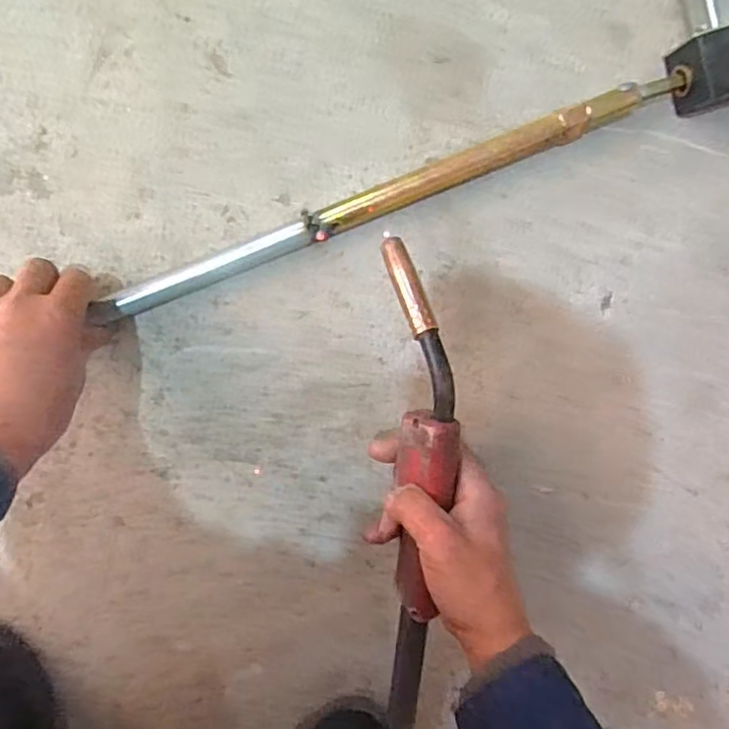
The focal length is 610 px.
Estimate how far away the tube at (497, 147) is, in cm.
45.3
